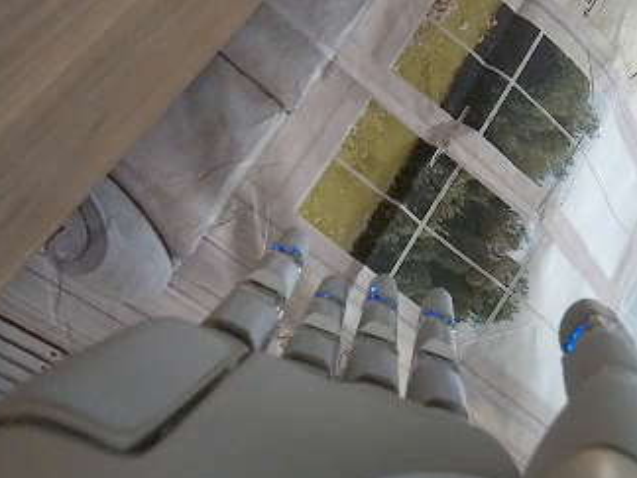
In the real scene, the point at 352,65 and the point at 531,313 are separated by 0.34m, point to point.
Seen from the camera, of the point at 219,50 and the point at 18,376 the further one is the point at 219,50.
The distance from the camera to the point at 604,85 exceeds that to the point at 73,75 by 0.21m.
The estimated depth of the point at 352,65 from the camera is 0.52m.
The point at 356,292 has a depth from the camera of 0.48m.
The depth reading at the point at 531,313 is 0.49m.
